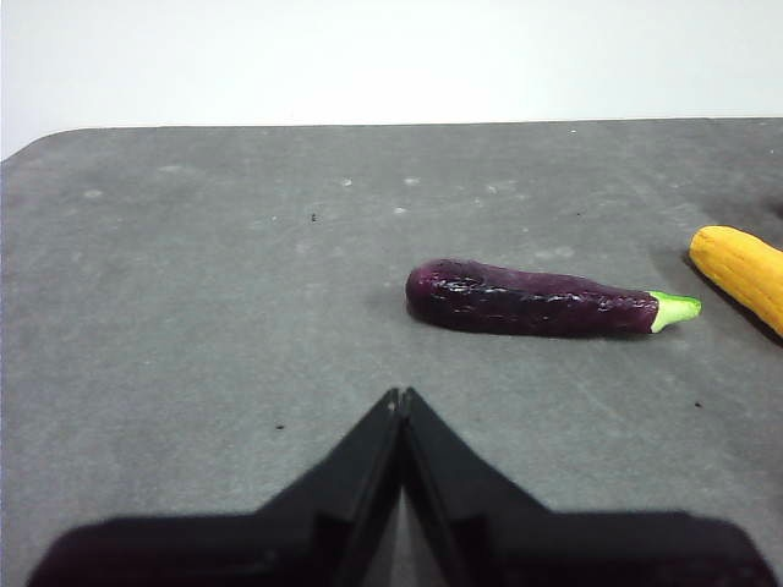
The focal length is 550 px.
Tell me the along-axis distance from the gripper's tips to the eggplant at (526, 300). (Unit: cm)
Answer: About 19.7 centimeters
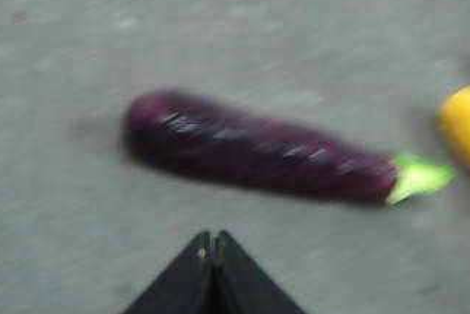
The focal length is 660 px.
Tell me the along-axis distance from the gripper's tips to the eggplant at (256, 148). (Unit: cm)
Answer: About 20.1 centimeters
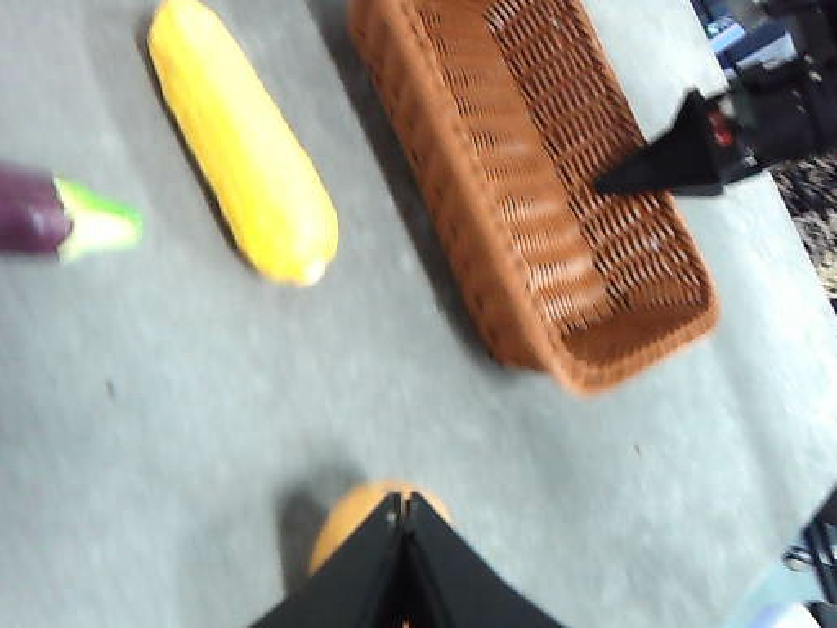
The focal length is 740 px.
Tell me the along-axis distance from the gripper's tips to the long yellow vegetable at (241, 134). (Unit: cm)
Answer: About 21.9 centimeters
